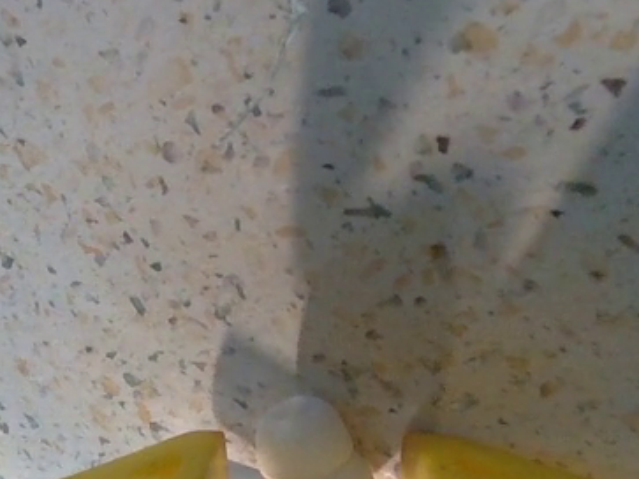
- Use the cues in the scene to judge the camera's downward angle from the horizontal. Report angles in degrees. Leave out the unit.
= 53
